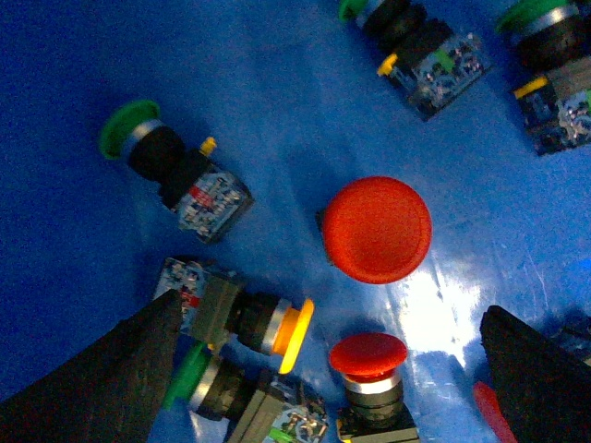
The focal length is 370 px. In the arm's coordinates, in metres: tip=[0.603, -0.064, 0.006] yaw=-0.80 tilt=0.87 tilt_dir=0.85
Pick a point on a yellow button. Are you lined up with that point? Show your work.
Yellow button: at (294, 335)
Spot straight below the gripper: (324, 328)
Gap right in the image ≈ -0.014 m
Gap up in the image ≈ -0.004 m
Image right, in the arm's axes = (cos(yaw), sin(yaw)) = (cos(-0.80), sin(-0.80)) = (0.697, -0.717)
Image up, in the arm's axes = (-sin(yaw), cos(yaw)) = (0.717, 0.697)
Move = gap right · image right + gap up · image up = -0.014 · (0.697, -0.717) + (-0.004) · (0.717, 0.697) = (-0.013, 0.007) m
New position = tip + move = (0.603, -0.064) + (-0.013, 0.007) = (0.590, -0.057) m
Length of the move = √((-0.013)² + 0.007²) = 0.015 m
Lined up (within 0.02 m)? 0.015 < 0.02, so yes
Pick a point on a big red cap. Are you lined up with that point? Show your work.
Big red cap: at (378, 230)
Spot straight below the gripper: (324, 328)
Gap right in the image ≈ 0.018 m
Gap up in the image ≈ 0.027 m
Image right, in the arm's axes = (cos(yaw), sin(yaw)) = (cos(-0.80), sin(-0.80)) = (0.697, -0.717)
Image up, in the arm's axes = (-sin(yaw), cos(yaw)) = (0.717, 0.697)
Move = gap right · image right + gap up · image up = 0.018 · (0.697, -0.717) + 0.027 · (0.717, 0.697) = (0.032, 0.006) m
New position = tip + move = (0.603, -0.064) + (0.032, 0.006) = (0.635, -0.058) m
Length of the move = √(0.032² + 0.006²) = 0.033 m
Lined up (within 0.02 m)? 0.033 ≥ 0.02, so no
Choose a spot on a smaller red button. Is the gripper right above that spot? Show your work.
Smaller red button: at (368, 354)
Spot straight below the gripper: (324, 328)
Gap right in the image ≈ 0.020 m
Gap up in the image ≈ -0.012 m
Image right, in the arm's axes = (cos(yaw), sin(yaw)) = (cos(-0.80), sin(-0.80)) = (0.697, -0.717)
Image up, in the arm's axes = (-sin(yaw), cos(yaw)) = (0.717, 0.697)
Move = gap right · image right + gap up · image up = 0.020 · (0.697, -0.717) + (-0.012) · (0.717, 0.697) = (0.005, -0.023) m
New position = tip + move = (0.603, -0.064) + (0.005, -0.023) = (0.608, -0.087) m
Length of the move = √(0.005² + (-0.023)²) = 0.024 m
Lined up (within 0.02 m)? 0.024 ≥ 0.02, so no
